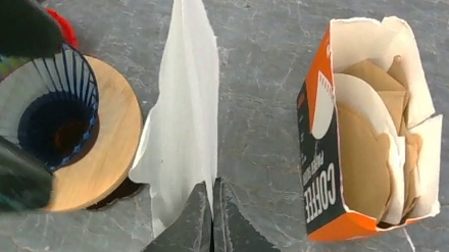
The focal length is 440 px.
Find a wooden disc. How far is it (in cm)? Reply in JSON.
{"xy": [92, 177], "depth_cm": 30.6}
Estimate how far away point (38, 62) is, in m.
0.31
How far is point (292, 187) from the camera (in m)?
0.40
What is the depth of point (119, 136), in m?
0.31
